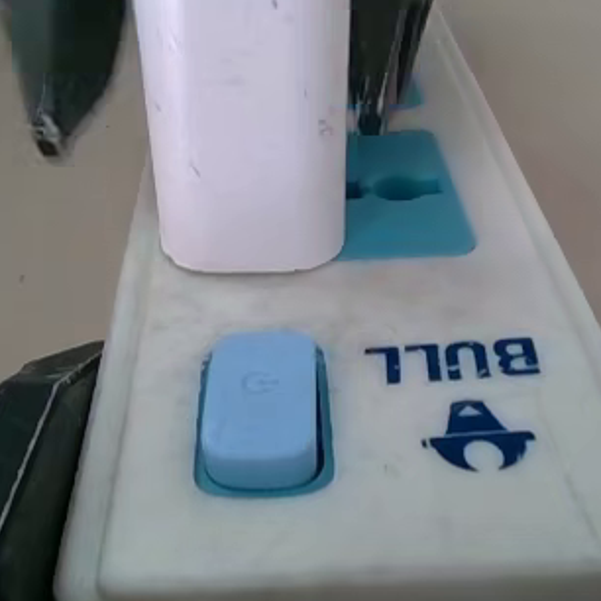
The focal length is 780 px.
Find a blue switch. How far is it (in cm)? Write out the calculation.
Location: (258, 419)
Edges: (201, 410), (317, 410)
Size in pixels = 317 - 201 = 116 px
True size: about 1.1 cm
Depth = focal length * true size / size in pixels = 780 * 1.1 / 116 = 7.4 cm
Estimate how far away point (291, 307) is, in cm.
8.7
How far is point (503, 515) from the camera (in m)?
0.066
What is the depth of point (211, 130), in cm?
8.2
